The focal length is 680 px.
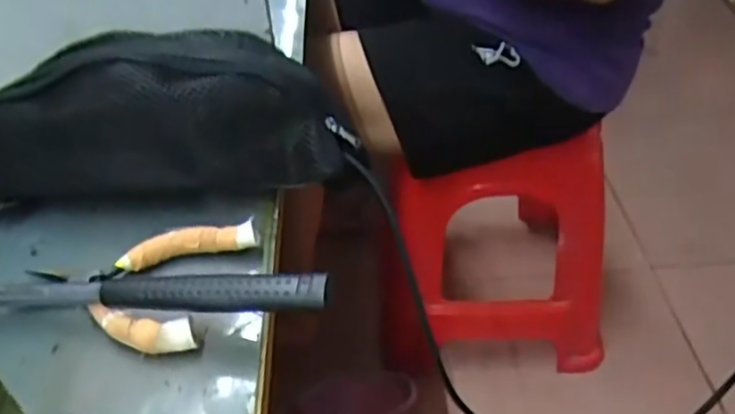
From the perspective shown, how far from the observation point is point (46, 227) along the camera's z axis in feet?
1.476

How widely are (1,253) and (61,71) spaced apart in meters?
0.126

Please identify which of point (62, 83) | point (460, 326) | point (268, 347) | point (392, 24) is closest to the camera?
point (268, 347)

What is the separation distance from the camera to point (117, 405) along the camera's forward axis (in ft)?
1.120

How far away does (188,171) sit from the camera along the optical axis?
43.2 centimetres

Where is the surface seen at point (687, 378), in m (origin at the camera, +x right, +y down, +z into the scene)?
(0.614, 0.330, 1.346)

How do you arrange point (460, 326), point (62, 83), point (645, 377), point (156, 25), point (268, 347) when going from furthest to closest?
point (645, 377) > point (460, 326) > point (156, 25) > point (62, 83) > point (268, 347)

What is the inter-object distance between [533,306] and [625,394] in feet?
1.138

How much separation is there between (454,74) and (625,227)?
76.4 centimetres

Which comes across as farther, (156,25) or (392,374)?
(392,374)

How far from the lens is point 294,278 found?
13.47 inches

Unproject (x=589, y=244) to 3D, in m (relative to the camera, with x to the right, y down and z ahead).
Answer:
(0.347, 0.059, 1.083)

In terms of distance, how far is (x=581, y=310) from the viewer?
3.800ft

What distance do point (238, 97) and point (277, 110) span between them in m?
0.025

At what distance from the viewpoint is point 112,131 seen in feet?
1.377

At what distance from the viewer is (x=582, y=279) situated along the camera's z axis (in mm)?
1125

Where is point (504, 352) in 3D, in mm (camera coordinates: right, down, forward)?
(242, 259, 1224)

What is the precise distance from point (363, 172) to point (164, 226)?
14.1 centimetres

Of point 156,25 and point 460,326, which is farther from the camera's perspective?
point 460,326

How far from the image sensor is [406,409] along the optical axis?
1197 millimetres

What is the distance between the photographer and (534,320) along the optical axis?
1171 millimetres

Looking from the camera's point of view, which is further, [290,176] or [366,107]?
[366,107]

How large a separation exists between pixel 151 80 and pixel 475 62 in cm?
55.1
